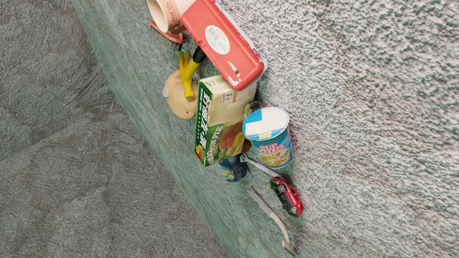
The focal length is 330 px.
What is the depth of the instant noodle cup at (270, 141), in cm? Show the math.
Edges: (270, 106), (271, 168)
Physical size parallel to the image plane: about 13.1 cm
Size in the image = sqrt((271 - 270)^2 + (168 - 106)^2) = 62 px
Depth = focal length * physical size / size in the image = 330 * 13.1 / 62 = 69.7 cm
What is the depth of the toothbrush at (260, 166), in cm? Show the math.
Edges: (240, 156), (281, 175)
Physical size parallel to the image plane: about 13.0 cm
Size in the image = sqrt((281 - 240)^2 + (175 - 156)^2) = 45 px
Depth = focal length * physical size / size in the image = 330 * 13.0 / 45 = 95.3 cm
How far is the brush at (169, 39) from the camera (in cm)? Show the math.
Edges: (149, 23), (186, 39)
Physical size parallel to the image plane: about 11.0 cm
Size in the image = sqrt((186 - 149)^2 + (39 - 23)^2) = 40 px
Depth = focal length * physical size / size in the image = 330 * 11.0 / 40 = 90.8 cm
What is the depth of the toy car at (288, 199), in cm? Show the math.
Edges: (274, 176), (299, 216)
Physical size parallel to the image plane: about 12.0 cm
Size in the image = sqrt((299 - 274)^2 + (216 - 176)^2) = 47 px
Depth = focal length * physical size / size in the image = 330 * 12.0 / 47 = 84.3 cm
